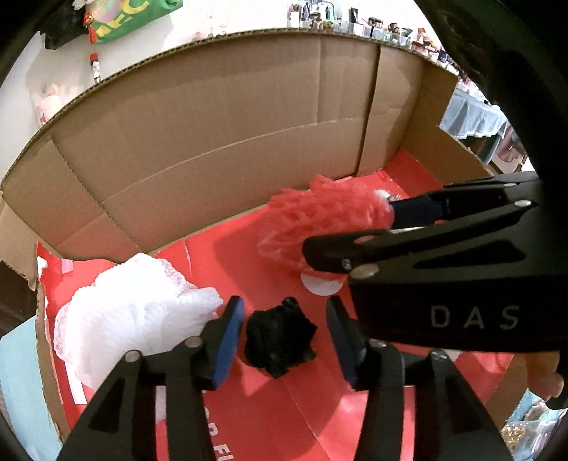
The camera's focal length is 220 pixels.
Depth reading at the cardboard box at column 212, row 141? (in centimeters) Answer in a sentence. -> The image puts the cardboard box at column 212, row 141 at a depth of 11.9 centimetres.
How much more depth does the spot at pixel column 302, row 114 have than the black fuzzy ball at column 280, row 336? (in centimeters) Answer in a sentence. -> From the camera, the spot at pixel column 302, row 114 is more distant than the black fuzzy ball at column 280, row 336 by 2.4 centimetres.
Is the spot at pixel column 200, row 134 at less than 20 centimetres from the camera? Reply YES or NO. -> YES
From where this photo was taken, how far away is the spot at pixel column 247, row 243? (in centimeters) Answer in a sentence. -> The range from the camera to the spot at pixel column 247, row 243 is 16.9 centimetres.
